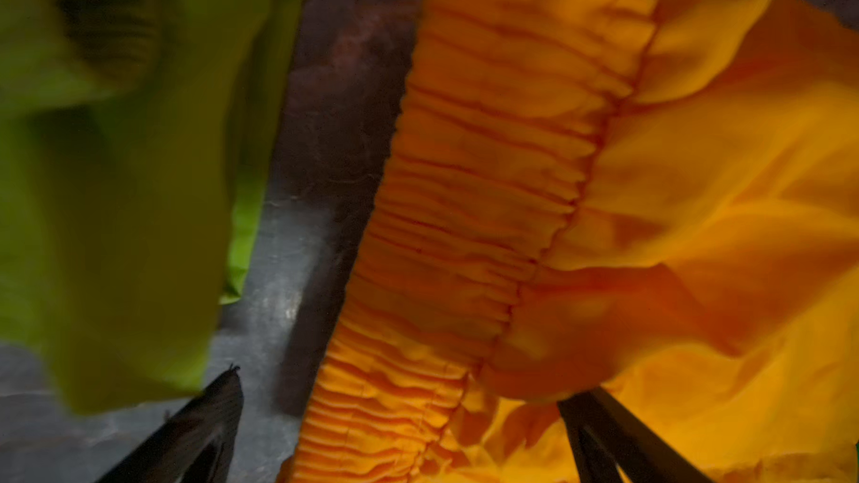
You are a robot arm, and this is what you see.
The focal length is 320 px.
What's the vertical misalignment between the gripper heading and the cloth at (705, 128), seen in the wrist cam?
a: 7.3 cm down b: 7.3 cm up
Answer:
b: 7.3 cm up
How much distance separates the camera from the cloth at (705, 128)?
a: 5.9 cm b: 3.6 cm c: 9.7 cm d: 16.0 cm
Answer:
a: 5.9 cm
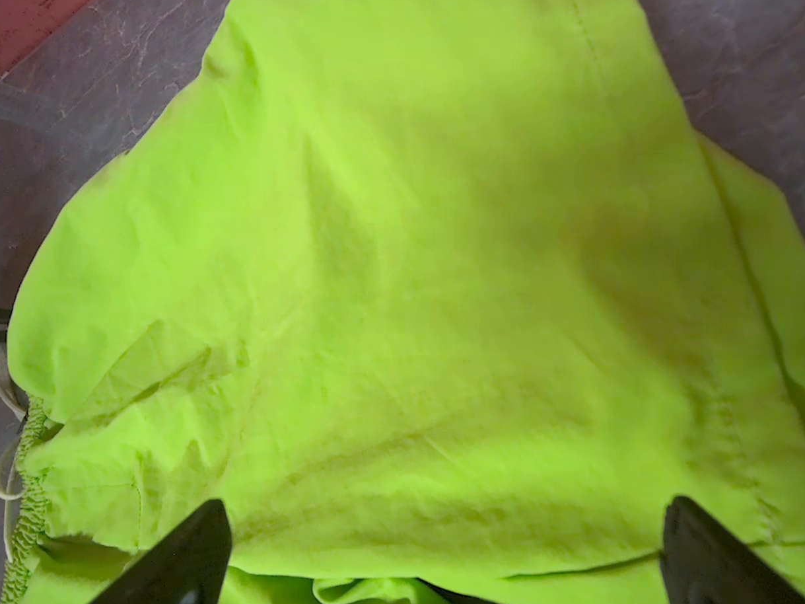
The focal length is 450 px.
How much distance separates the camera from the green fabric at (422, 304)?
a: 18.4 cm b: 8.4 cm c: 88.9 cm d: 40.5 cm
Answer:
a: 18.4 cm
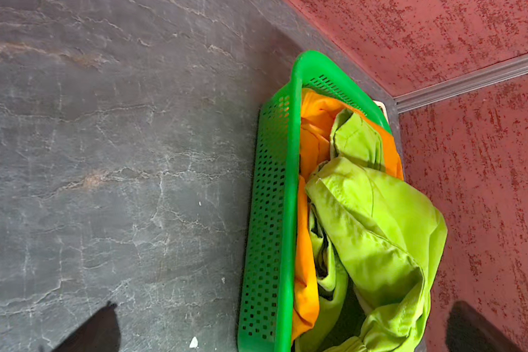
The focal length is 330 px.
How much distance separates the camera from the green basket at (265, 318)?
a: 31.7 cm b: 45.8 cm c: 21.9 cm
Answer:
a: 31.7 cm
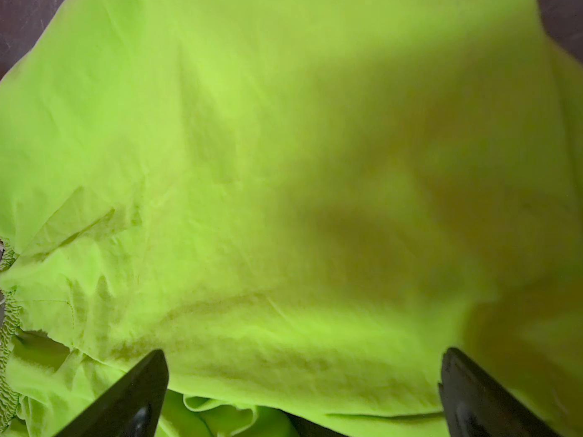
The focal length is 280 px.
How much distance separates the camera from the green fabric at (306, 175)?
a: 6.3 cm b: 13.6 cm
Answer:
b: 13.6 cm
